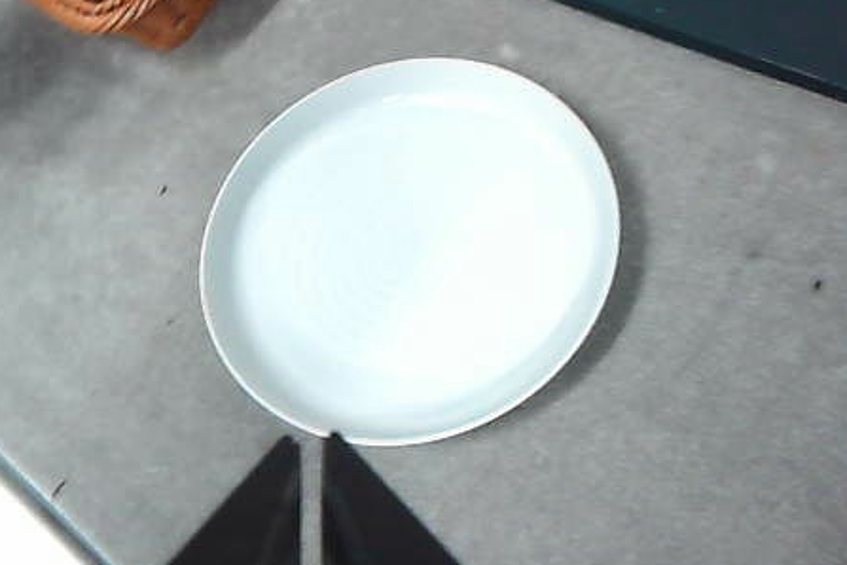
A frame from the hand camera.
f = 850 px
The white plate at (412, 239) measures 18.3 centimetres across.
